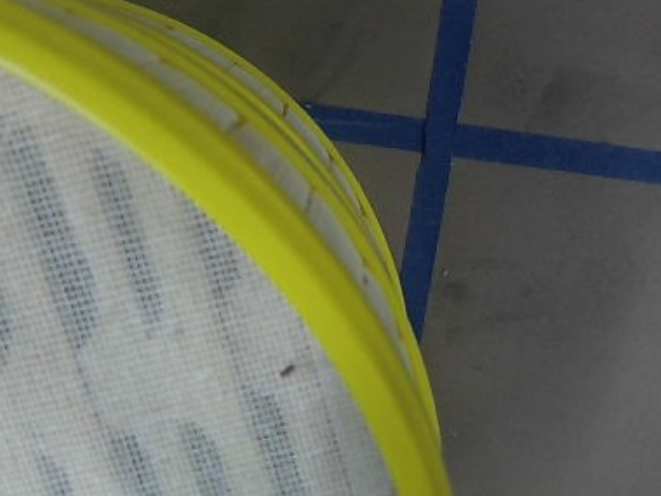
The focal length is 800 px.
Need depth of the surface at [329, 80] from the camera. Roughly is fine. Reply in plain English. About 235 millimetres.
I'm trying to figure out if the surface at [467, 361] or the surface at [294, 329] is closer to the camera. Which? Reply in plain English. The nearer one is the surface at [294, 329].
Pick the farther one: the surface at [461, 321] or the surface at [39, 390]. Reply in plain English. The surface at [461, 321] is farther.
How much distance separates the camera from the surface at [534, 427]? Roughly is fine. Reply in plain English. I'd estimate 264 millimetres.
